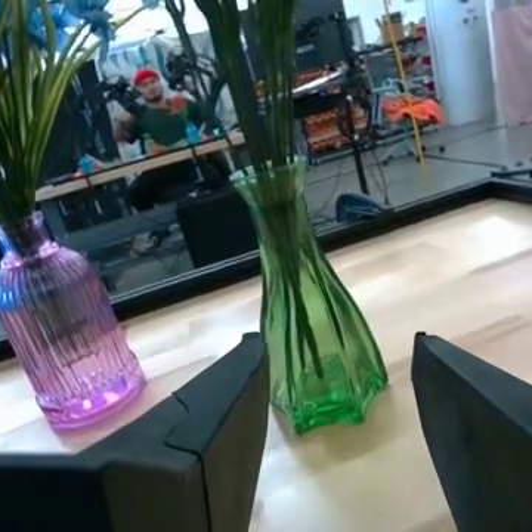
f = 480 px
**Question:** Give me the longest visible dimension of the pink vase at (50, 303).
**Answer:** 0.125 meters.

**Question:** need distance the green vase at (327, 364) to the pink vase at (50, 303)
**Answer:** 0.163 meters.

